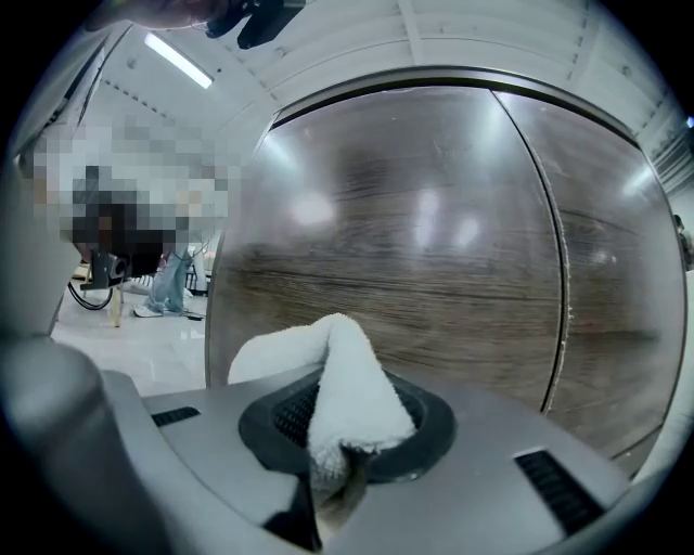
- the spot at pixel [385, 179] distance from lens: 15.0 cm
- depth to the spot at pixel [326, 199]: 17.2 cm
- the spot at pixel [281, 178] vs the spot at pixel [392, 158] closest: the spot at pixel [392, 158]
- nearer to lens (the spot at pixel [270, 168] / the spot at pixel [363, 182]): the spot at pixel [363, 182]
